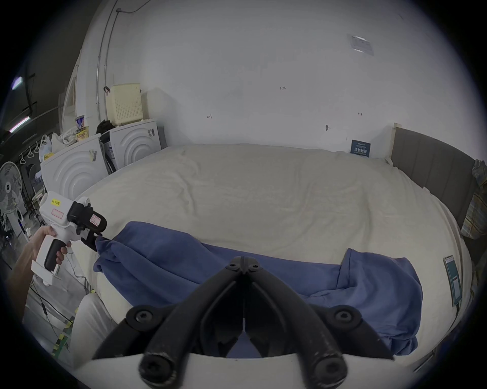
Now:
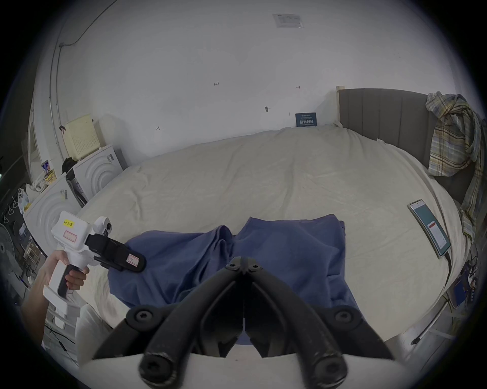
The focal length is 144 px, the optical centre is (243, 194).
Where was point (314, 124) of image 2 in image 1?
[367, 154]
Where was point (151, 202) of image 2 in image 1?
[207, 196]
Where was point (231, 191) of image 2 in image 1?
[312, 211]
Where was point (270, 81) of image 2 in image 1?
[336, 101]
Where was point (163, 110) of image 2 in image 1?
[220, 100]
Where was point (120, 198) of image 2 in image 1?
[160, 178]
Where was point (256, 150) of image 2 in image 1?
[322, 169]
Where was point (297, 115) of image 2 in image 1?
[353, 141]
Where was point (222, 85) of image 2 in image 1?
[289, 91]
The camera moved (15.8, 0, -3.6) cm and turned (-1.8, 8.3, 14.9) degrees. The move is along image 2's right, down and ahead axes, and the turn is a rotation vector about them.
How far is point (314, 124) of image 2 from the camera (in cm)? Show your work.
Same point in image 1: (367, 154)
Lens distortion: too large to triangulate
Estimated depth ~ 99.0 cm
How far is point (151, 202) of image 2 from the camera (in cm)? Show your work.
Same point in image 1: (207, 196)
Lens distortion: too large to triangulate
Estimated depth ~ 43.6 cm
